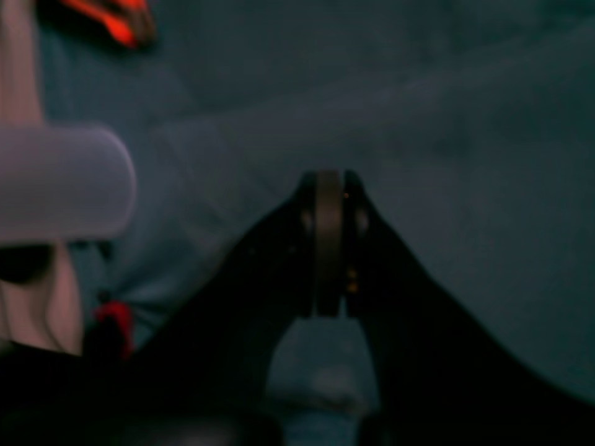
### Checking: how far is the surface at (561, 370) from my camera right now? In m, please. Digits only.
0.121

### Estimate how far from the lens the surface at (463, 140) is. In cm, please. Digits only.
13.0

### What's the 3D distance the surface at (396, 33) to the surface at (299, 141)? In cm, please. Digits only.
6.5

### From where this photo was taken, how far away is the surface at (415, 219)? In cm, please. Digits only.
14.5

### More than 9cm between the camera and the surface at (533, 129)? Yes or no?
yes

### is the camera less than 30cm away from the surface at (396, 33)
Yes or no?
yes

